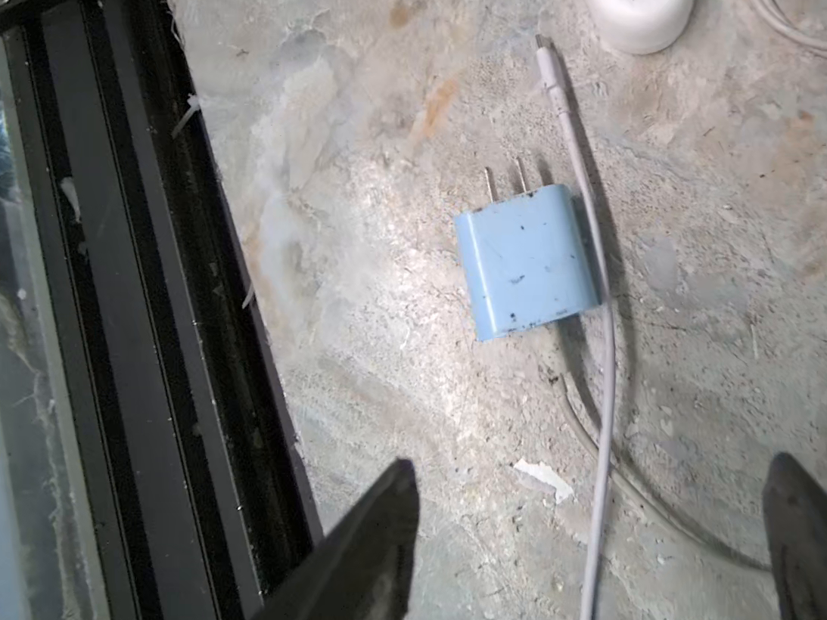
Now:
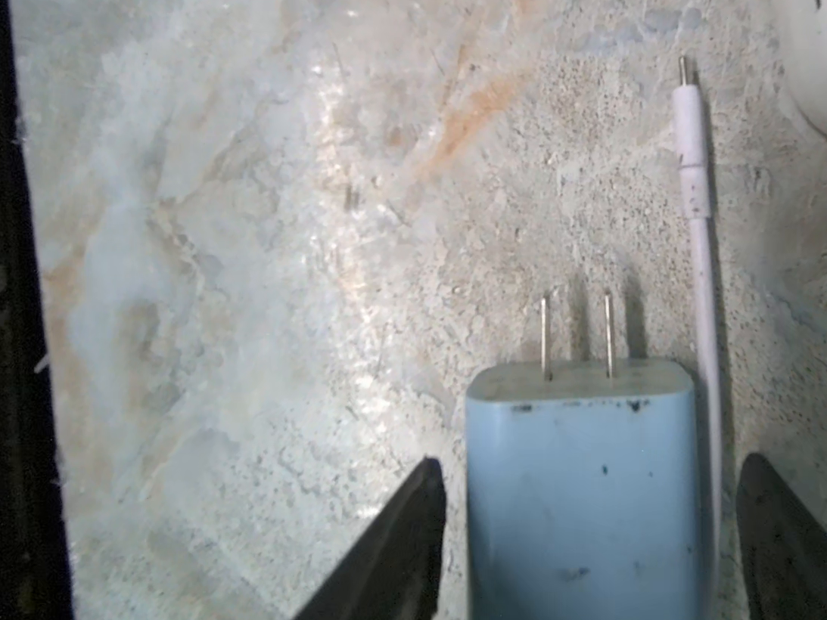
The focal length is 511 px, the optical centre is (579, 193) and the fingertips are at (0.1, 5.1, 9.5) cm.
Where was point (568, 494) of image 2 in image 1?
[507, 243]
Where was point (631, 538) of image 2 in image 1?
[541, 256]
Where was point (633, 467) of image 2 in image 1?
[536, 222]
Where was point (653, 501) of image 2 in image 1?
[549, 236]
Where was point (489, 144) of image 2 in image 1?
[451, 113]
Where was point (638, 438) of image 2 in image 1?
[536, 208]
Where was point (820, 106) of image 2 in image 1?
[614, 38]
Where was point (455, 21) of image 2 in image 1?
[420, 56]
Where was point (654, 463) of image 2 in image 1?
[546, 218]
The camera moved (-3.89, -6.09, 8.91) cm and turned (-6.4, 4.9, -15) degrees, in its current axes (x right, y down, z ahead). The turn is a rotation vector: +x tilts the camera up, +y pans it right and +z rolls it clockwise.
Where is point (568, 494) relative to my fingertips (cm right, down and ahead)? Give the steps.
In image 1: (507, 243)
Lens distortion: small
With the camera's turn undone = (507, 243) rotated by (6.4, -4.9, 15) degrees = (459, 160)
Parallax in y = 160 - 494 = -334 px
Pixels from centre = 160 - 193 = -33 px
Depth = (focal length × move down - pixels from centre × move ahead) / parallax = (511 × (-6.09) - (-33) × 8.91) / (-334) = (-3111.99 - (-294.03)) / (-334) = -2817.96 / (-334) = 8.4 cm
Right of the camera ≈ -0.2 cm
Down from the camera ≈ 4.6 cm
From the fingertips = (right, down, depth) - fingertips = (-0.2, 4.6, 8.4) - (0.1, 5.1, 9.5) = (-0.3, -0.5, -1.1) cm
Between the fingers? yes
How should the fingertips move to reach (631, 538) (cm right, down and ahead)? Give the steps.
In image 1: (541, 256)
Lens distortion: small
With the camera's turn undone = (541, 256) rotated by (6.4, -4.9, 15) degrees = (490, 182)
Parallax in y = 182 - 538 = -356 px
Pixels from centre = 182 - 193 = -11 px
Depth = (focal length × move down - pixels from centre × move ahead) / parallax = (511 × (-6.09) - (-11) × 8.91) / (-356) = (-3111.99 - (-98.01)) / (-356) = -3013.98 / (-356) = 8.5 cm
Right of the camera ≈ 0.9 cm
Down from the camera ≈ 5.3 cm
From the fingertips = (right, down, depth) - fingertips = (0.9, 5.3, 8.5) - (0.1, 5.1, 9.5) = (0.8, 0.2, -1.0) cm
Between the fingers? yes
